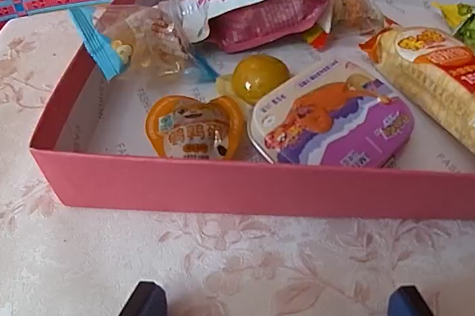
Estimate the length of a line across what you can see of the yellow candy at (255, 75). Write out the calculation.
True size ≈ 2.3 cm
Edges: (234, 91), (278, 59)
Size in the image = √((278 − 234)² + (91 − 59)²) = 54 px
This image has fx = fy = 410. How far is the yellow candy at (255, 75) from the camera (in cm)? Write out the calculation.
Depth = focal length × true size / size in the image = 410 × 2.3 / 54 = 17.5 cm
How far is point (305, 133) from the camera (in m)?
0.137
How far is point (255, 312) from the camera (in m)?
0.121
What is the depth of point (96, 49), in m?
0.150
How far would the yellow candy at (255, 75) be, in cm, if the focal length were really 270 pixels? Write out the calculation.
Depth = focal length × true size / size in the image = 270 × 2.3 / 54 = 11.5 cm
